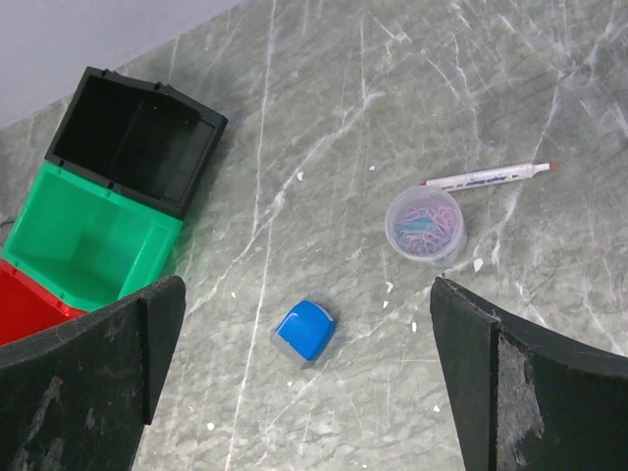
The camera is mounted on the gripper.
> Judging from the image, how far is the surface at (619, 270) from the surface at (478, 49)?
22.9 cm
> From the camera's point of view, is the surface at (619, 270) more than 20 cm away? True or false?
True
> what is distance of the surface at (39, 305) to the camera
53.0 cm
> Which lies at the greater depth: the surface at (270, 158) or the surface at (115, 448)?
The surface at (270, 158)
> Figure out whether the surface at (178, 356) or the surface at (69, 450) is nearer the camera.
The surface at (69, 450)
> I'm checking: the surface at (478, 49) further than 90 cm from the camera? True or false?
False
